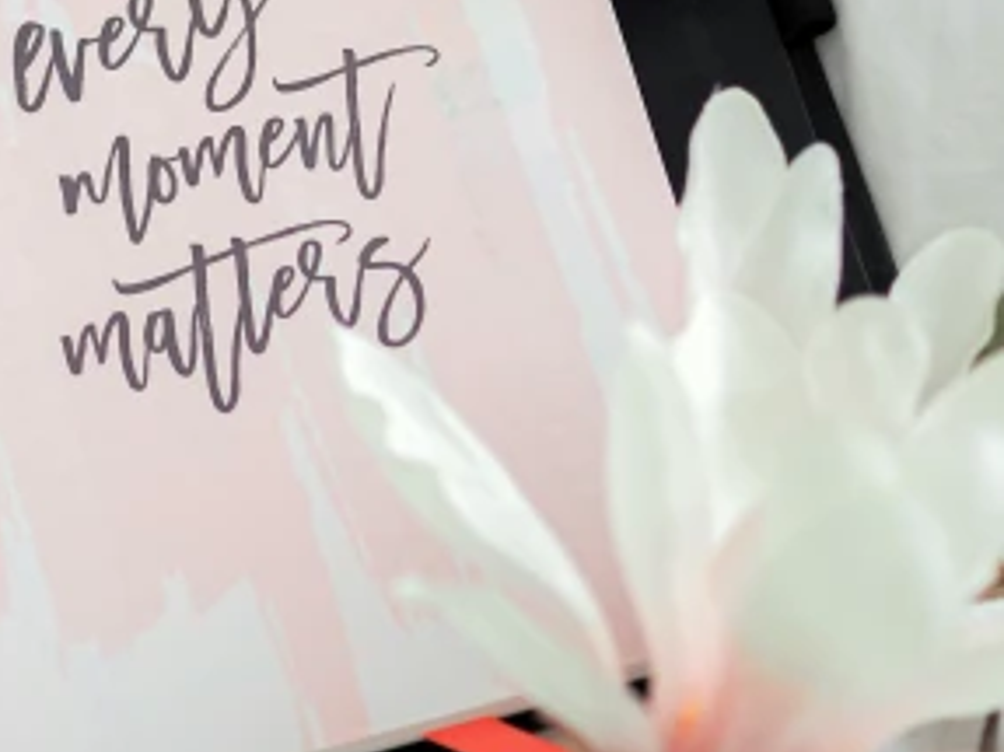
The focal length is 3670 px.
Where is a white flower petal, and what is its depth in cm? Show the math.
Pixel: (662, 519)
Opposite edges: (641, 330), (683, 701)
Apparent size = √((683 - 641)² + (701 - 330)²) = 373 px
True size ≈ 4.7 cm
Depth = focal length × true size / apparent size = 3670 × 4.7 / 373 = 46.2 cm
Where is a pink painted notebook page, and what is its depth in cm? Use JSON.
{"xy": [190, 229], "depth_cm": 60.8}
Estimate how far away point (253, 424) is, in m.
0.594
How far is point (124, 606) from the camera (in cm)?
58.6
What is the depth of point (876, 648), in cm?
44.6
